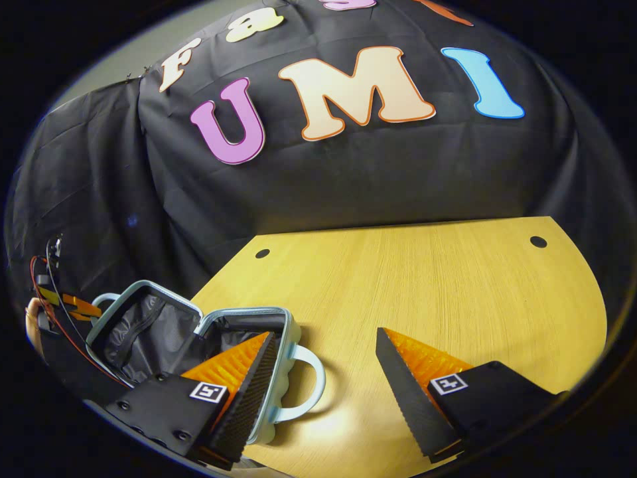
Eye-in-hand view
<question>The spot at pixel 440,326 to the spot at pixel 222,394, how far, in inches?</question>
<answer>14.2 in</answer>
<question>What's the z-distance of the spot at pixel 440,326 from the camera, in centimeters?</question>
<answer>30.0 cm</answer>
